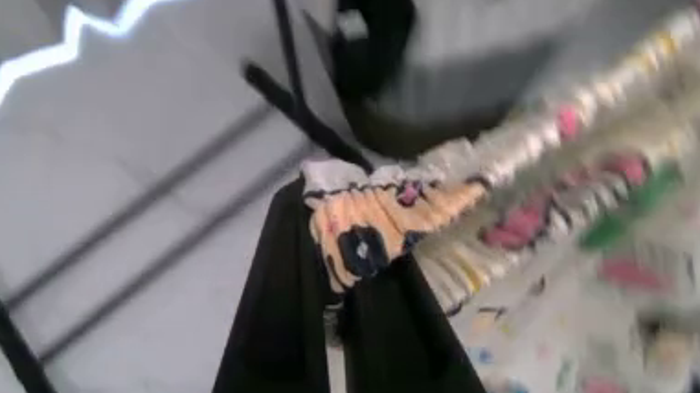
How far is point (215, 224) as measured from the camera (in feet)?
3.789

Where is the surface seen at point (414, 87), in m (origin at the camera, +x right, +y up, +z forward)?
(0.098, 0.172, 0.979)

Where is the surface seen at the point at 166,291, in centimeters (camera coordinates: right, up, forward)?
(-34.3, -17.8, 108.8)

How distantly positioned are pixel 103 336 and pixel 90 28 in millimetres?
703

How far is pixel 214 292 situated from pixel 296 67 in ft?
1.471

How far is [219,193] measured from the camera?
3.915ft

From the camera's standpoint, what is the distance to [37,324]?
1.054m

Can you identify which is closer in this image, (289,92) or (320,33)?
(320,33)

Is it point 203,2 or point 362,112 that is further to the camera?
point 203,2

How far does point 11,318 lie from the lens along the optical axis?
1.058 metres

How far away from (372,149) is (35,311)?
719mm

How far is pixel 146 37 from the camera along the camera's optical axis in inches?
53.61

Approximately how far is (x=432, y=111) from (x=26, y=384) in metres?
0.836

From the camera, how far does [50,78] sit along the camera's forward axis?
129.5 cm

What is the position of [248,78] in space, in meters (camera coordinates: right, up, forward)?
(-0.227, 0.263, 1.328)

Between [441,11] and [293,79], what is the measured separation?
40.4 cm

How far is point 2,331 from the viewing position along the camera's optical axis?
993 millimetres

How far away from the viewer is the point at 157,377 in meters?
1.005

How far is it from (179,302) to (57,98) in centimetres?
58.6

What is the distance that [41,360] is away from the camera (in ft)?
3.342
